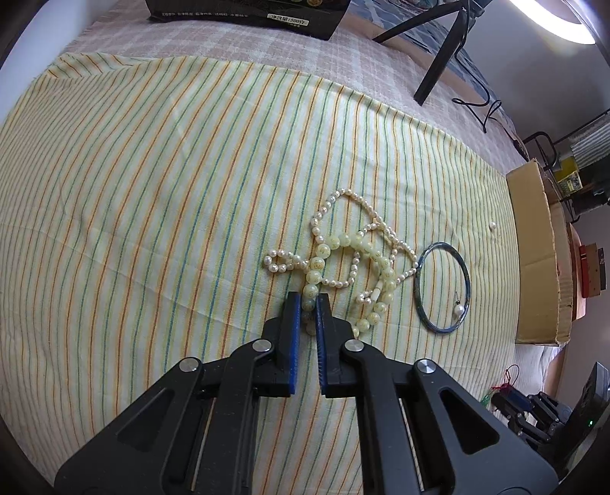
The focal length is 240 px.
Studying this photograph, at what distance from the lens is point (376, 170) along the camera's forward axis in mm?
158

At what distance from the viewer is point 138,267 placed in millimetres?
95

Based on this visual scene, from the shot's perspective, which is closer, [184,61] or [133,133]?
[133,133]

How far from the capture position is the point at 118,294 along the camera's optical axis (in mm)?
88

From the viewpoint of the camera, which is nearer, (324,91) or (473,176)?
(324,91)

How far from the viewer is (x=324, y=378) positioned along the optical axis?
6.7 cm

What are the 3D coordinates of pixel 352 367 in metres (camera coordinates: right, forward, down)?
(0.016, 0.071, 0.044)

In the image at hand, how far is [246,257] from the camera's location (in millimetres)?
116

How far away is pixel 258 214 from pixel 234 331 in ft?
0.203

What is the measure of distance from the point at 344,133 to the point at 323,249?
88mm

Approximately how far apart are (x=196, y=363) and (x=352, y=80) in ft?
0.788

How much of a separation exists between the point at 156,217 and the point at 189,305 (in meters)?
0.049

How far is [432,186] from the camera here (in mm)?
175

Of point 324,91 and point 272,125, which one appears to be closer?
point 272,125

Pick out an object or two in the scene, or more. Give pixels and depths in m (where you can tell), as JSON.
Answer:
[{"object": "pearl earring", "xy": [457, 309], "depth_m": 0.150}, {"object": "tripod leg", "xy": [438, 64], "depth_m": 0.188}, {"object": "thin pearl necklace", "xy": [342, 202]}, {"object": "dark bangle", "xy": [443, 289]}, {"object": "pale green bead bracelet", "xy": [354, 243]}]

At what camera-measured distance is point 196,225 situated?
110mm

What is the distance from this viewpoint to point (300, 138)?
14.3 cm

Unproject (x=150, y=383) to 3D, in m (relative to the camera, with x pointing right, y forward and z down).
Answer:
(-0.079, 0.083, 0.073)
